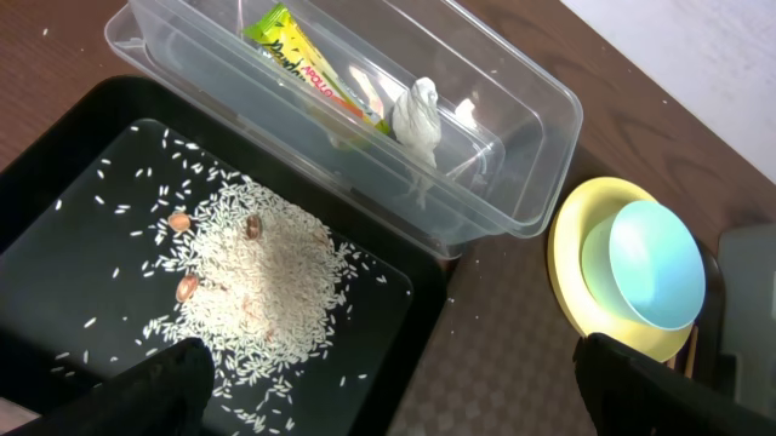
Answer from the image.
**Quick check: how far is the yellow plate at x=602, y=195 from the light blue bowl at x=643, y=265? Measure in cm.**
Estimated: 8.4 cm.

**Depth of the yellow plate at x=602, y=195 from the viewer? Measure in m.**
Depth: 0.426 m.

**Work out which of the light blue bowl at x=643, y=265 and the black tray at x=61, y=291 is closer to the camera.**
The black tray, it seems.

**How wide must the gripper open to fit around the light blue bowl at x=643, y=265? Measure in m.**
Probably around 0.113 m.

